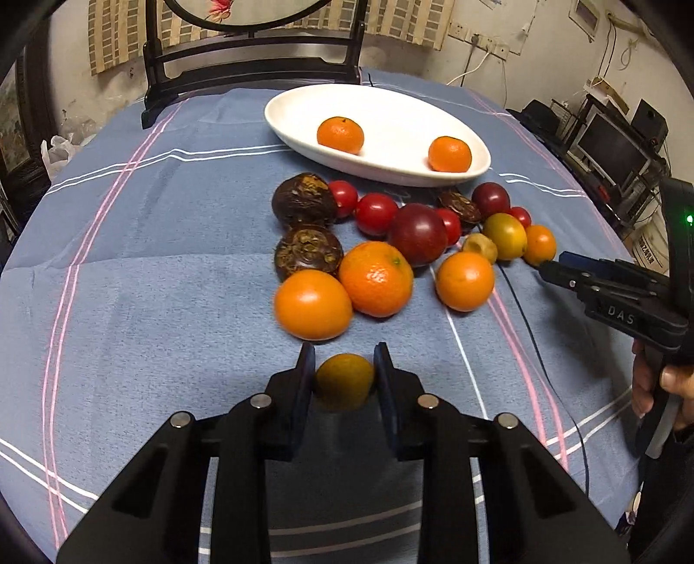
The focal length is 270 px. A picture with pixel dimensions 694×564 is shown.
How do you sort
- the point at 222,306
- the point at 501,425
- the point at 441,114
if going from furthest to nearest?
1. the point at 441,114
2. the point at 222,306
3. the point at 501,425

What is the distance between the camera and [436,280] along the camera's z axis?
16.0 centimetres

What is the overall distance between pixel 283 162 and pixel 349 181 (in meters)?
0.067

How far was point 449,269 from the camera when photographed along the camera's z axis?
0.149m

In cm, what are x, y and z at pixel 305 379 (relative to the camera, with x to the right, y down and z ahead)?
(-1.5, 3.6, 9.8)

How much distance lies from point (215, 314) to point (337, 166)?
144 millimetres

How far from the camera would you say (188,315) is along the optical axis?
5.36 inches

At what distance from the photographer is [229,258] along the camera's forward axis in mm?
161

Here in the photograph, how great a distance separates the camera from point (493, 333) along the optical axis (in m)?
0.158

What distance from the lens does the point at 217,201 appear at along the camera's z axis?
0.188 metres

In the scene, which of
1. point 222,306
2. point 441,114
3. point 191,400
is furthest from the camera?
point 441,114

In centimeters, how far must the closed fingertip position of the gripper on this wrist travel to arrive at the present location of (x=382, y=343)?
2.2

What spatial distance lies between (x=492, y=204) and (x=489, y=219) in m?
0.025

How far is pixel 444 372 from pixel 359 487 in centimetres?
7.9

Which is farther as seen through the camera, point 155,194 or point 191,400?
point 155,194

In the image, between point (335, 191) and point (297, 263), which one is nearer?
point (297, 263)

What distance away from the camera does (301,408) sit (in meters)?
0.085

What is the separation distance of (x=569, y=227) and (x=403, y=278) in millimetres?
303

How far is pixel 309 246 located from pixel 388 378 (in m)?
0.089

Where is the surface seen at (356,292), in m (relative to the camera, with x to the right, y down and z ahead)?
(0.007, 0.003, 0.136)

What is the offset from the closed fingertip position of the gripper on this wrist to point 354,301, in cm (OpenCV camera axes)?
(0.6, -2.7, 0.8)

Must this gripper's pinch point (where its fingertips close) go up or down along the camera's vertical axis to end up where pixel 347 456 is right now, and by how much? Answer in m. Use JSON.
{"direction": "down", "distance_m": 0.047}

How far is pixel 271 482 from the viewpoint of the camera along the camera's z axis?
0.318 feet

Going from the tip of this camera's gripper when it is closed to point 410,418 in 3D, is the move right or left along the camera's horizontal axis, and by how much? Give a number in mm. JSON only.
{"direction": "right", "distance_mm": 21}

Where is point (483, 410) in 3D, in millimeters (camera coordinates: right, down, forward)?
(82, 73, 127)

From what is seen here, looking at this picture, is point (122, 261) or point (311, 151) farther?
point (311, 151)

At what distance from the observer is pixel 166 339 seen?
0.127 metres
